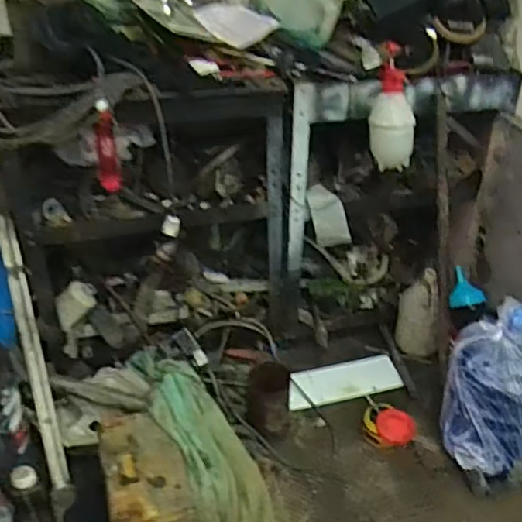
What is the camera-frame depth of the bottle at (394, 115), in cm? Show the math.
Edges: (392, 41), (391, 169)
Real size across the view ~ 32.5 cm
Size in the image = sqrt((392 - 391)**2 + (169 - 41)**2) = 128 px
Focal length ~ 620 px
Depth = focal length * real size / size in the image = 620 * 32.5 / 128 = 157.4 cm
